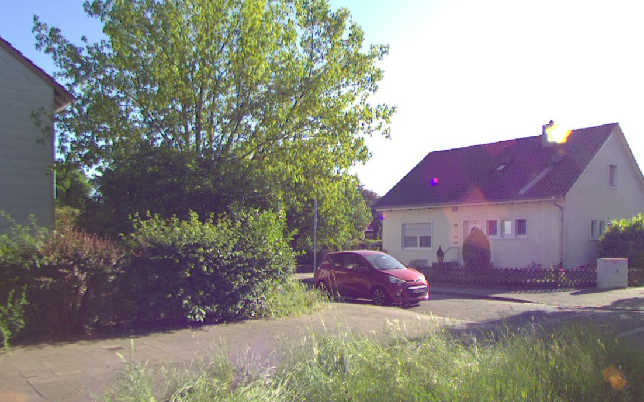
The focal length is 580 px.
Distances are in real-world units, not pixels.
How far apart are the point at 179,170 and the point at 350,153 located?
19.2 feet

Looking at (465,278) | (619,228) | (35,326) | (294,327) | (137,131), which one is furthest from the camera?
(619,228)

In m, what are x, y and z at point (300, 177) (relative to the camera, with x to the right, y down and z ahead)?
(-0.60, -0.61, 16.05)

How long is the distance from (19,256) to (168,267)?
226cm

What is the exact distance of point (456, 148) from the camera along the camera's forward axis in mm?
34027

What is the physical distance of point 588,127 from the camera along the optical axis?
2796 cm

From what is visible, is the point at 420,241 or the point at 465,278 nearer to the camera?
the point at 465,278

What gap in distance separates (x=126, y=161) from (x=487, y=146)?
22873mm

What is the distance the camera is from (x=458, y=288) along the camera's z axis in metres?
21.5

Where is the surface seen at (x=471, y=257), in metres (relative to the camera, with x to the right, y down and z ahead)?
(6.05, 2.19, 23.30)

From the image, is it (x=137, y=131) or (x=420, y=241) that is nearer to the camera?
(x=137, y=131)

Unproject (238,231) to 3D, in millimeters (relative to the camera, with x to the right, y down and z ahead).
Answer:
(-1476, 534, 10263)

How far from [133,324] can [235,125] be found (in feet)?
23.5

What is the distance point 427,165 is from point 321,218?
6.88 m

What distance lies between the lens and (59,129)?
14.2 metres

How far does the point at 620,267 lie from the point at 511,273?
15.3 ft

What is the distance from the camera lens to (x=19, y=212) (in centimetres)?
1659

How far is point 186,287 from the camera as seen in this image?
972cm

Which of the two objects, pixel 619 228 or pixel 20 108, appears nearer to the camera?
pixel 20 108

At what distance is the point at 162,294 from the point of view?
9368mm

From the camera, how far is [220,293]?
397 inches

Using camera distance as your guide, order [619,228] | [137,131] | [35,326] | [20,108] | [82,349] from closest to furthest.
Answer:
[82,349], [35,326], [137,131], [20,108], [619,228]

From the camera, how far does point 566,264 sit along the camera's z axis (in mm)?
23961
